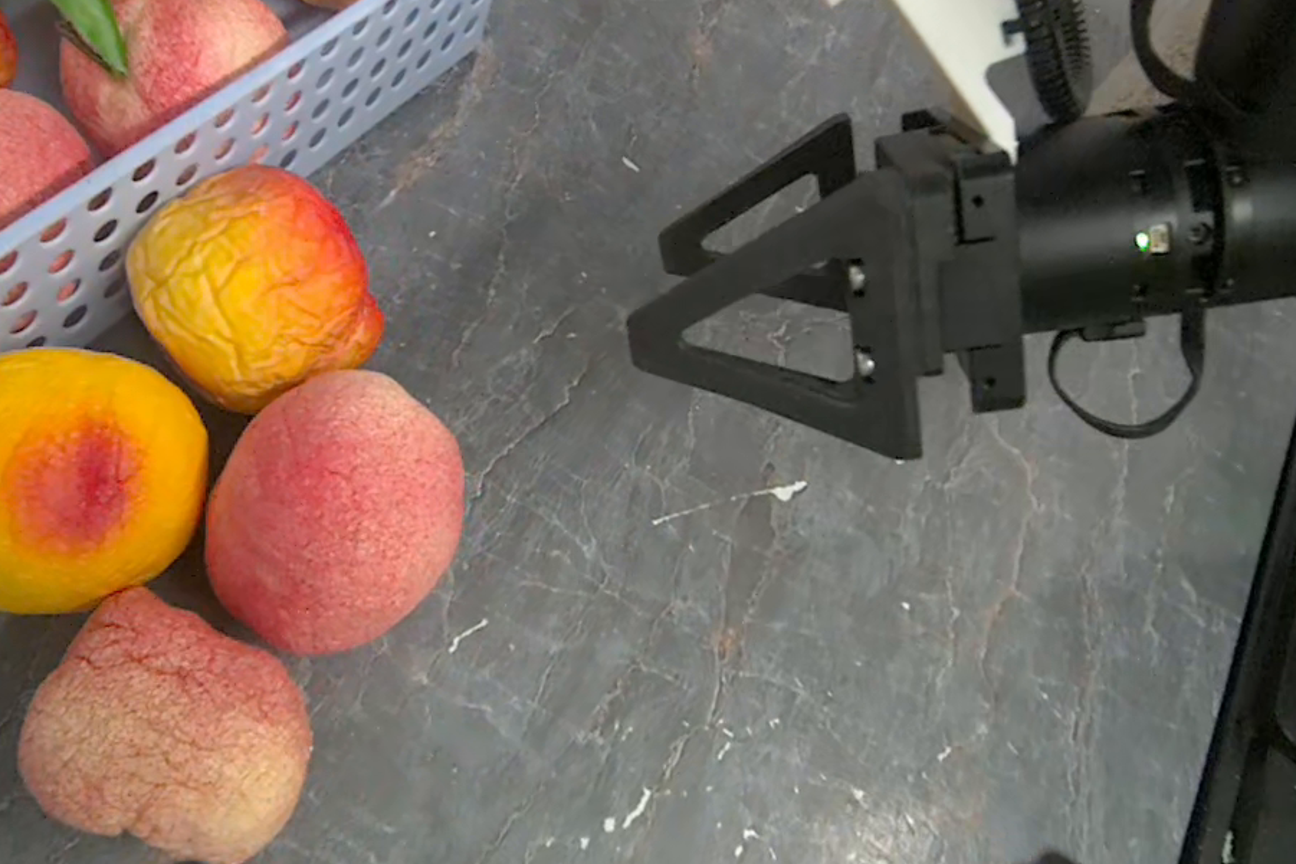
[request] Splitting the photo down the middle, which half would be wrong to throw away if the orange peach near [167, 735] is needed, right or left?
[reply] left
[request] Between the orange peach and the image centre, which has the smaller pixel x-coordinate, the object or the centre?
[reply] the object
